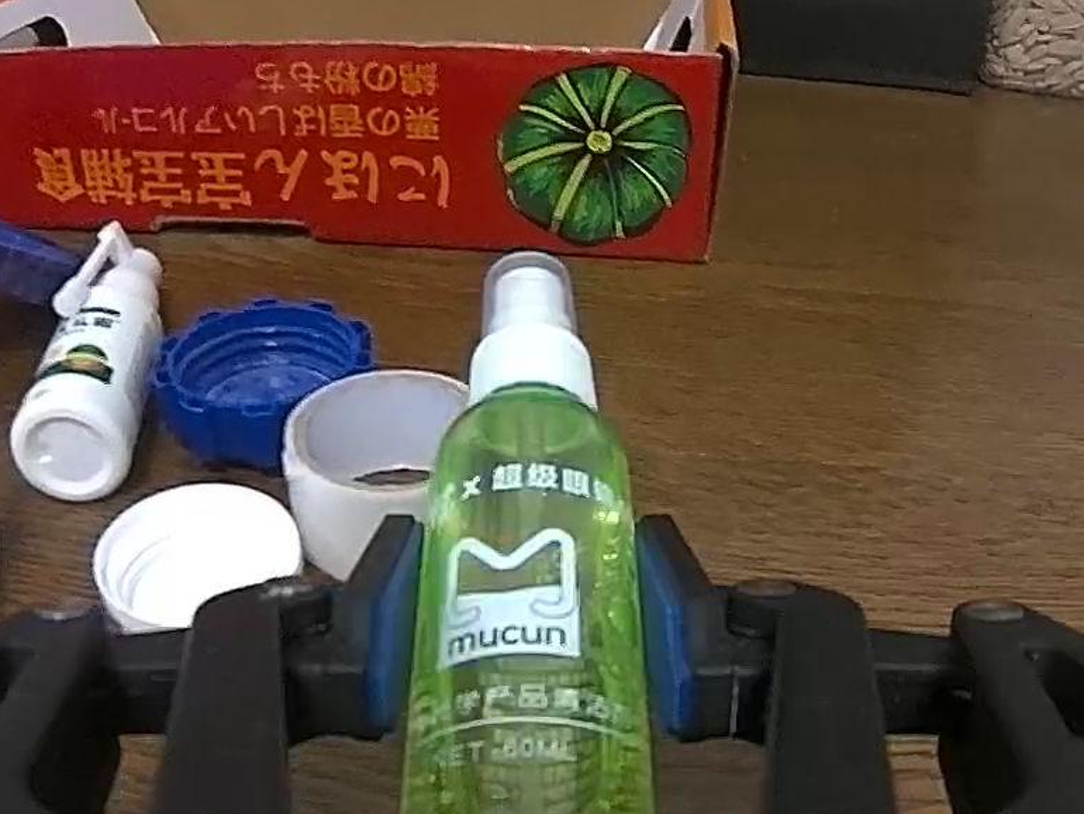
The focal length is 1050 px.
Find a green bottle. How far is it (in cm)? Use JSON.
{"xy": [528, 690], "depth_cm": 10.7}
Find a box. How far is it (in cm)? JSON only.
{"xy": [451, 93], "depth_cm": 31.0}
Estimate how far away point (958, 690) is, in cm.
8.3
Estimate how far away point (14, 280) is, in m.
0.260
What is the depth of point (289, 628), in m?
0.093
